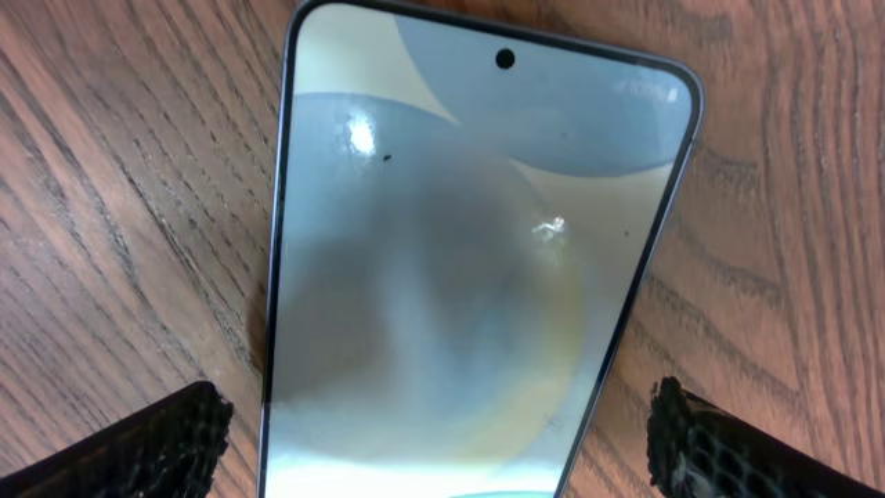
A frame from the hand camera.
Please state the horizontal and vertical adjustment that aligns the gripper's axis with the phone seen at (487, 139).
Translate 0.01 meters to the right and 0.05 meters up.

